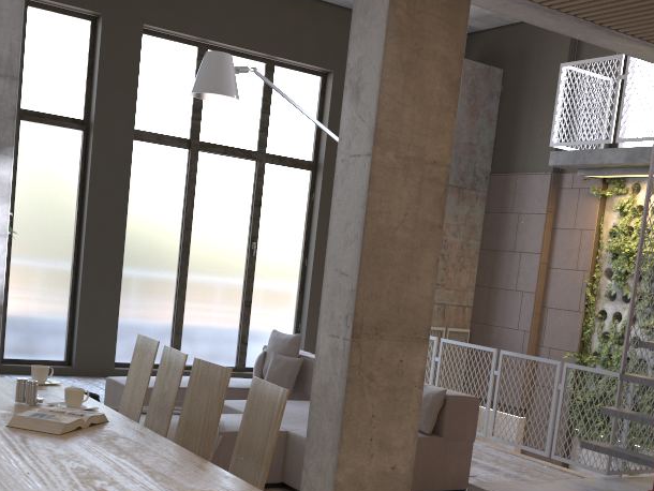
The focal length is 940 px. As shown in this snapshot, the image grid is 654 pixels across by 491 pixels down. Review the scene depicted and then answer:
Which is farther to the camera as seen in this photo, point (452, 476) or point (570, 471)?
point (570, 471)

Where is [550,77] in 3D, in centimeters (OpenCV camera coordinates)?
(284, -210, 1229)

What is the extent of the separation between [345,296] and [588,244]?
725cm

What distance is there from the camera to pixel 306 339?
13079mm

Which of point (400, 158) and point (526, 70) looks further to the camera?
point (526, 70)

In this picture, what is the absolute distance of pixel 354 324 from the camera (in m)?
4.91

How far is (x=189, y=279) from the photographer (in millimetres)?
12323

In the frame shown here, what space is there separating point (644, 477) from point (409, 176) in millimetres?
4669

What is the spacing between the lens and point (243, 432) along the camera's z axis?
3856mm

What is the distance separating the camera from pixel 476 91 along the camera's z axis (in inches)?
505

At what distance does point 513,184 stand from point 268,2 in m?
3.93

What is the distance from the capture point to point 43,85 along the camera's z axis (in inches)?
444

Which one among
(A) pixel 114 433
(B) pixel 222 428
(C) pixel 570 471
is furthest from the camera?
(C) pixel 570 471

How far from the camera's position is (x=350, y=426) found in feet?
16.2

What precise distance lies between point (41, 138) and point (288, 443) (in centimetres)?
605

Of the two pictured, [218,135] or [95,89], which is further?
[218,135]

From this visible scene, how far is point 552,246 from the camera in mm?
12030

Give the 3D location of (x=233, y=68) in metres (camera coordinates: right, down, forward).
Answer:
(-0.83, -1.55, 8.60)

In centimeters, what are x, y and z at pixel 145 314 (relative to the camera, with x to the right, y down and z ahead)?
(-232, 89, 1202)

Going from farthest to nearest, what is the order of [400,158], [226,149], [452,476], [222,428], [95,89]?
[226,149], [95,89], [452,476], [222,428], [400,158]

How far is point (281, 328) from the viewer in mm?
13089

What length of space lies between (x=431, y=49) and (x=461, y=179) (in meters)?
7.77

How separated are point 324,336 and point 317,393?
1.06 ft
